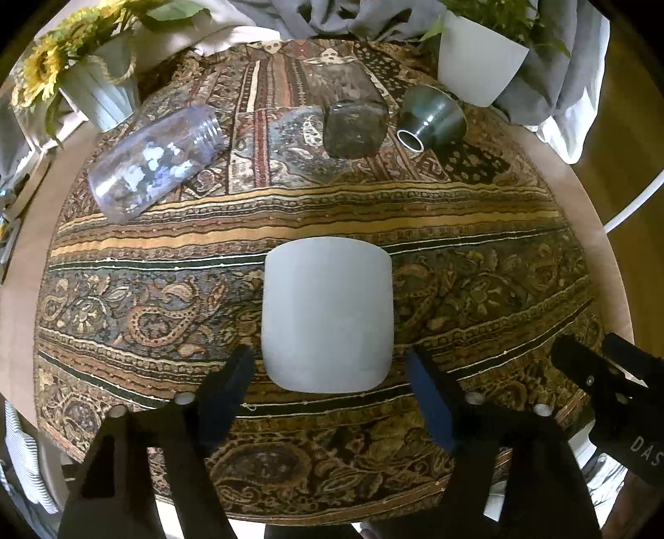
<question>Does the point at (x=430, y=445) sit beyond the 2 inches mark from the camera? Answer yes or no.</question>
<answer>yes</answer>
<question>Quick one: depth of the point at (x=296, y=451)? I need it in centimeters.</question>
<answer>13.1 centimeters</answer>
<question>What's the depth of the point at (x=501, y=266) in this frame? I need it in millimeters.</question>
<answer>185 millimeters</answer>
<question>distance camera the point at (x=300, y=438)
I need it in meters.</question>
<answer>0.134 meters</answer>
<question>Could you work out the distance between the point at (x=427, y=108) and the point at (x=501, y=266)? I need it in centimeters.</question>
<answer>16.2 centimeters</answer>
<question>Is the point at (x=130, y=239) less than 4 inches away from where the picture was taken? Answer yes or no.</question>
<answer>no</answer>
